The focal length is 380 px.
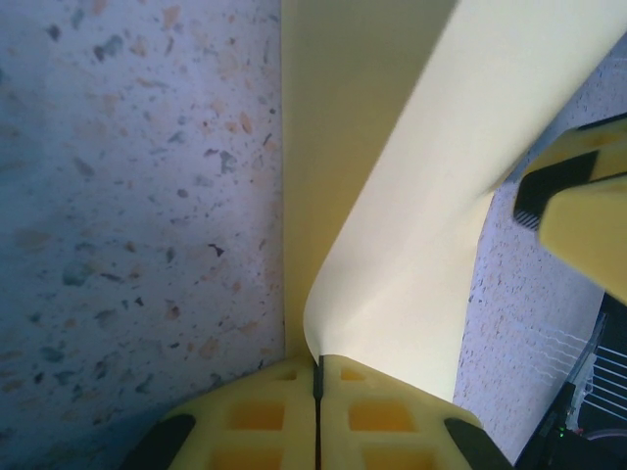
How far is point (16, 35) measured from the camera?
0.042 metres

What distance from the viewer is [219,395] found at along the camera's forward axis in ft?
0.227

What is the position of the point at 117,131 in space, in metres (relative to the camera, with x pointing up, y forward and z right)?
(0.014, 0.051, -0.027)

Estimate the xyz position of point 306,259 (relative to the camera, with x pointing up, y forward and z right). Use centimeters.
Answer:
(-0.5, 8.1, -0.2)

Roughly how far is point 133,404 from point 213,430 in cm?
1.5

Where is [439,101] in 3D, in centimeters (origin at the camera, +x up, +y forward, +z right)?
(3.3, 9.4, 3.1)

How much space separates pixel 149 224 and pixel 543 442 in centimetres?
48.8

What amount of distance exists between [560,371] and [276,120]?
477mm

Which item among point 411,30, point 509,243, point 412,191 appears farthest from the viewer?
point 509,243

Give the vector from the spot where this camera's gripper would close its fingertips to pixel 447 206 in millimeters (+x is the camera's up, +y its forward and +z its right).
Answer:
(43, 27, 41)

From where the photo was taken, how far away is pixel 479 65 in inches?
3.94

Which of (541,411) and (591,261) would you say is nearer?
(591,261)

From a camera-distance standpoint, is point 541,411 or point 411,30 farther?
point 541,411

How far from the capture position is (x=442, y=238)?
0.126 m

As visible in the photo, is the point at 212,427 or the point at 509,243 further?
the point at 509,243

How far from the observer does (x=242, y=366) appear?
0.078m

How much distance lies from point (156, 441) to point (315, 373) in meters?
0.032

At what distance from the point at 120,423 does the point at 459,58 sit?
10.5cm

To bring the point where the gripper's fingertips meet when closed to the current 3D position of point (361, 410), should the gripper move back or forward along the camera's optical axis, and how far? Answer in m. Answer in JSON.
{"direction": "back", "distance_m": 0.025}

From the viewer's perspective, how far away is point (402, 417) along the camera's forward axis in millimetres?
67

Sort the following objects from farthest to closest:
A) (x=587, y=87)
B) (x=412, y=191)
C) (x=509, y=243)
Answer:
(x=587, y=87) > (x=509, y=243) > (x=412, y=191)

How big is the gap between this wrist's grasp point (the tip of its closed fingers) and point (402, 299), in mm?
38

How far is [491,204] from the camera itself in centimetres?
15.0

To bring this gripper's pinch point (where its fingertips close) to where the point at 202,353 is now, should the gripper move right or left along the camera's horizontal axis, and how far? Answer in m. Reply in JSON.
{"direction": "left", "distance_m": 0.022}

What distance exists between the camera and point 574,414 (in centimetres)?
50.1

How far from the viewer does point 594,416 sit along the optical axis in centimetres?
63.3

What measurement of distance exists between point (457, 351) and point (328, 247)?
0.109 meters
